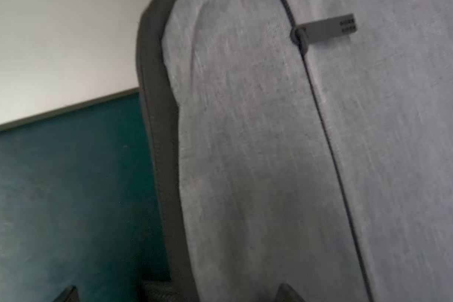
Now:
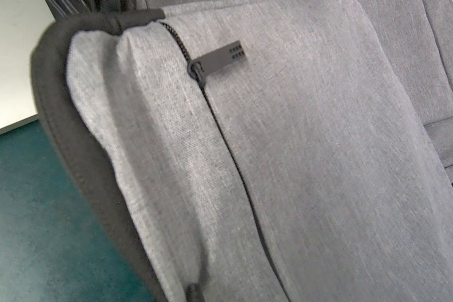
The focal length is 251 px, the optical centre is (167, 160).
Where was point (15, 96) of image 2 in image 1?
[98, 62]
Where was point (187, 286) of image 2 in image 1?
moved
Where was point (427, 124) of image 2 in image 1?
out of view
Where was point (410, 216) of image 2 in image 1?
out of view
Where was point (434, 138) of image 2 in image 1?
out of view
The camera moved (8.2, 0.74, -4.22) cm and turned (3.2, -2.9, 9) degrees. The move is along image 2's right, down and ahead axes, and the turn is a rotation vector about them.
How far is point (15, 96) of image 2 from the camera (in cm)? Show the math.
In image 1: (98, 62)
Lens distortion: small, but non-square pixels can throw off triangulation
Estimated depth ≈ 20.7 cm
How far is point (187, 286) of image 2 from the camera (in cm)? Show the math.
In image 1: it moved, so can't triangulate
Estimated depth ≈ 9.6 cm
